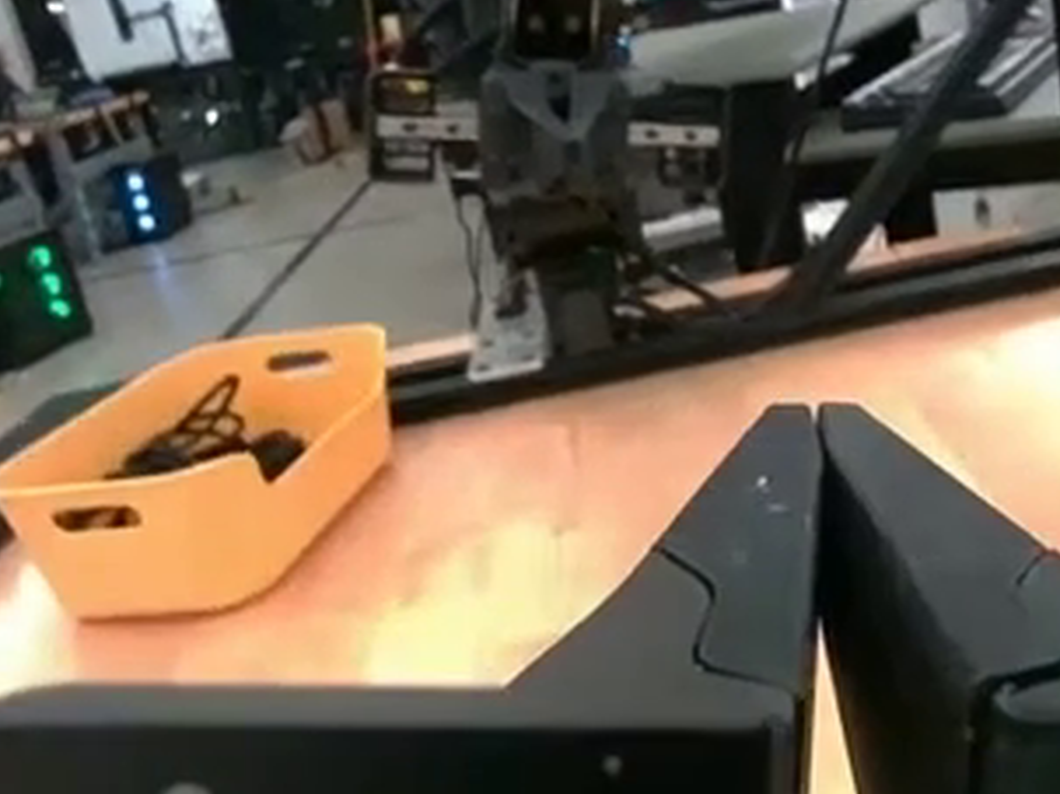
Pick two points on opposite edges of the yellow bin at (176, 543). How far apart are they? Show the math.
Actual size ~ 20.9 cm
Opposite edges: (51, 580), (383, 365)
Size in pixels = sqrt((383 - 51)**2 + (580 - 365)**2) = 396 px
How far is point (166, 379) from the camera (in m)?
0.663
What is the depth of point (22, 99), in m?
5.115
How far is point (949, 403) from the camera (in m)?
0.612
